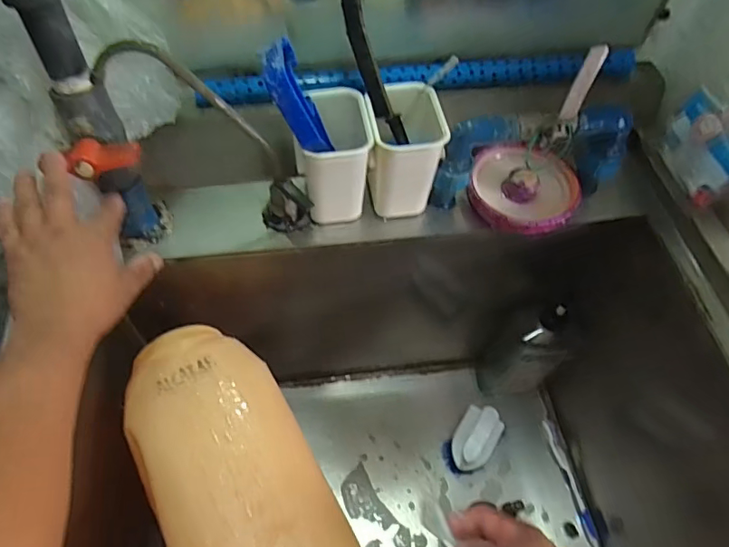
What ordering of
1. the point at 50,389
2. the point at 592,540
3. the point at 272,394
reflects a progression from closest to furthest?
1. the point at 50,389
2. the point at 272,394
3. the point at 592,540

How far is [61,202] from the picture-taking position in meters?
0.405

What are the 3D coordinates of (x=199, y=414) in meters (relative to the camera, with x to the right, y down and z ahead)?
(-0.165, 0.140, 0.507)

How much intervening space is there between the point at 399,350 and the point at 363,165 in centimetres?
44.6

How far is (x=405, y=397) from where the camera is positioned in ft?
2.806

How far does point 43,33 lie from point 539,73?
489 millimetres

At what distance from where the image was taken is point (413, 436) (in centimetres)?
82.2

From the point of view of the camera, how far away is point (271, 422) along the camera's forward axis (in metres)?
0.525

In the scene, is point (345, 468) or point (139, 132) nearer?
point (139, 132)

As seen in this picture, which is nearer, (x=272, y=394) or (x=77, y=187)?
(x=77, y=187)

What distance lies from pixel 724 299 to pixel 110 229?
574mm

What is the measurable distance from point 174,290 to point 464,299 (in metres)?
0.485

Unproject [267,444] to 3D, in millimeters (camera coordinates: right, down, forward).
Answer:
(-96, 169, 508)

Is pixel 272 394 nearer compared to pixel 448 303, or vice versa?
pixel 272 394

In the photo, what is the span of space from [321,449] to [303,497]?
12.64 inches

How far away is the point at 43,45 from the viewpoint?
1.312ft

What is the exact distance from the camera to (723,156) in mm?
538

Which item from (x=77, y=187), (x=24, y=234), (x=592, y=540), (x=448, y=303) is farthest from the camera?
(x=448, y=303)

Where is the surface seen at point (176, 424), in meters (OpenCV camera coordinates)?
(-0.185, 0.148, 0.497)

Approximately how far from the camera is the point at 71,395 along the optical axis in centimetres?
32.2

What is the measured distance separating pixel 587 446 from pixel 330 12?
0.722 meters

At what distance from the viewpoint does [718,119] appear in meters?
0.542

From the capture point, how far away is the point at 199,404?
512mm
